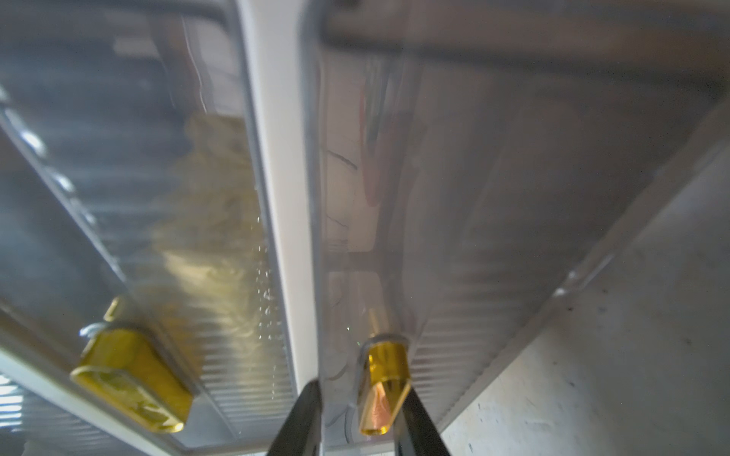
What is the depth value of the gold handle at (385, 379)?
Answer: The gold handle at (385, 379) sits about 7.6 cm away.
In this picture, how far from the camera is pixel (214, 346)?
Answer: Looks like 7.5 cm.
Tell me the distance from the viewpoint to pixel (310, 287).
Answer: 6.7 cm, roughly.
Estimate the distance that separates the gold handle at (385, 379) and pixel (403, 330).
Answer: Estimated: 1.4 cm.
